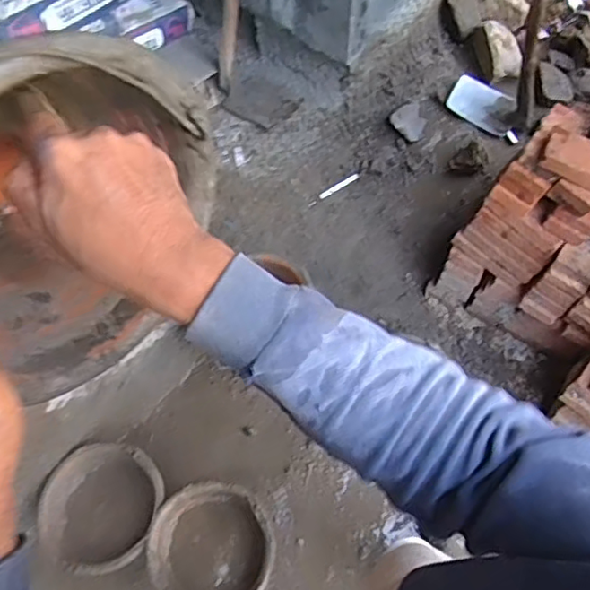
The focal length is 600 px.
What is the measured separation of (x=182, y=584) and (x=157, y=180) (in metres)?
1.151

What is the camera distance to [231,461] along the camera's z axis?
5.062 ft

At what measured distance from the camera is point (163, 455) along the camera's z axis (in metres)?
1.532

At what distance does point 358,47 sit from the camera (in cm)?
160.6

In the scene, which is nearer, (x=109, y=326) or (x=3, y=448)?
(x=3, y=448)

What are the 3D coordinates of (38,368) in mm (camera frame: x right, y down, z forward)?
(-180, 51, 440)

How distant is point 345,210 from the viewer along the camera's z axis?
5.647ft

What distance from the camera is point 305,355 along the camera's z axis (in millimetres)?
360

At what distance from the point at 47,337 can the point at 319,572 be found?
1143 mm

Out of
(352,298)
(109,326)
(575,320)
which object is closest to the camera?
(109,326)

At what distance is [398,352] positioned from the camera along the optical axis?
38.1 centimetres

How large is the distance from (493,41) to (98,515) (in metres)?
1.812

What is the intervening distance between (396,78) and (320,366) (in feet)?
5.720

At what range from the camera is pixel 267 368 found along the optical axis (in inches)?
14.35

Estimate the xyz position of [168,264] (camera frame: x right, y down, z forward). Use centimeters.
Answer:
(-7.3, -1.8, 35.3)

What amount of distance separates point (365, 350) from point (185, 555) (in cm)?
110.7

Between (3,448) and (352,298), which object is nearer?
(3,448)

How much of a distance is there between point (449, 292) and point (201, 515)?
0.811 m

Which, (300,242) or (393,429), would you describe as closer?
(393,429)

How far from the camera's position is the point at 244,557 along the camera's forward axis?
4.170 feet

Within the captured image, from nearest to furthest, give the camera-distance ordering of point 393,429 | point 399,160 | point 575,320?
point 393,429, point 575,320, point 399,160

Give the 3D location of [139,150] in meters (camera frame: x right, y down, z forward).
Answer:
(-0.093, -0.088, 0.364)

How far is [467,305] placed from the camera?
156.9cm
